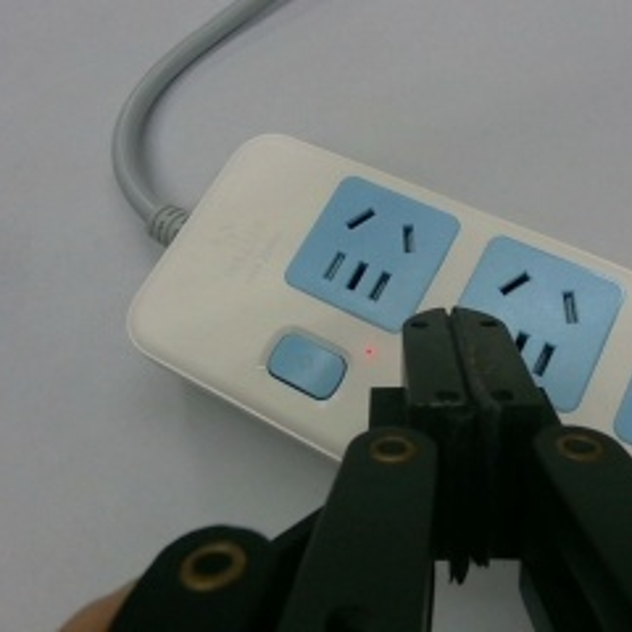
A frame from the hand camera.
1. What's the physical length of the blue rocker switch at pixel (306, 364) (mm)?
Around 18 millimetres
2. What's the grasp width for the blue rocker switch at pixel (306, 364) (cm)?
Around 1.2 centimetres
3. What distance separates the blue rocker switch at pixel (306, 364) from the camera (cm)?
Around 13.5 centimetres
